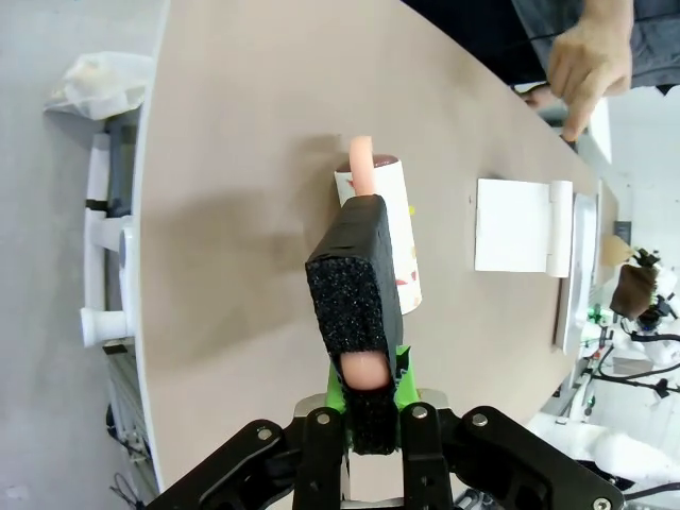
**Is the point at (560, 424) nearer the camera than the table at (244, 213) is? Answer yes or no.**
no

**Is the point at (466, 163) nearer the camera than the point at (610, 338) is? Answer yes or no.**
yes

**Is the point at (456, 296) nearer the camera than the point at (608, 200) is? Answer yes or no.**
yes

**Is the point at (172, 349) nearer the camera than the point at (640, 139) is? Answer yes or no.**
yes

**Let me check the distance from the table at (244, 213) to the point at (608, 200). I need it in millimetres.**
2746 millimetres

